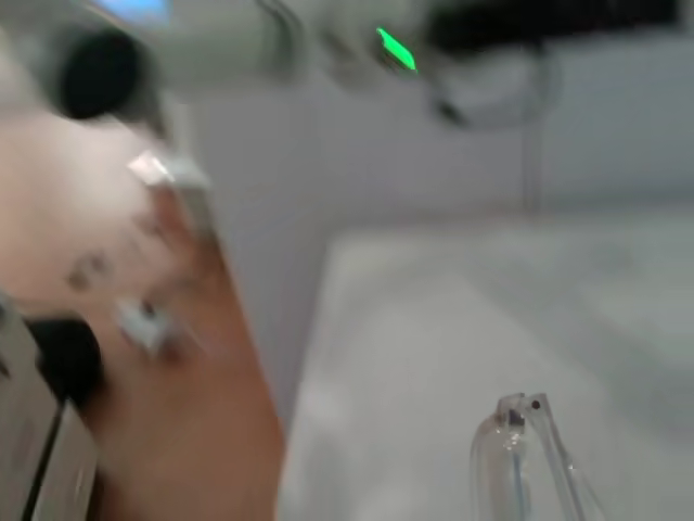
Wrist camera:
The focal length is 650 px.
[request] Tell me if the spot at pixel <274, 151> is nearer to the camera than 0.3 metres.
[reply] no
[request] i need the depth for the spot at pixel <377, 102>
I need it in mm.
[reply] ~735 millimetres
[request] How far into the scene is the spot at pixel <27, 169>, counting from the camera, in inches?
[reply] ~122.6 inches
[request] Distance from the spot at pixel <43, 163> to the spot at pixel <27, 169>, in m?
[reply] ~0.078 metres
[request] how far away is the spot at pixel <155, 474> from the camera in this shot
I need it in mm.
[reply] ~1571 millimetres
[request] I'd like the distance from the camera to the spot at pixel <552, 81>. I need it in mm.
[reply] ~709 millimetres
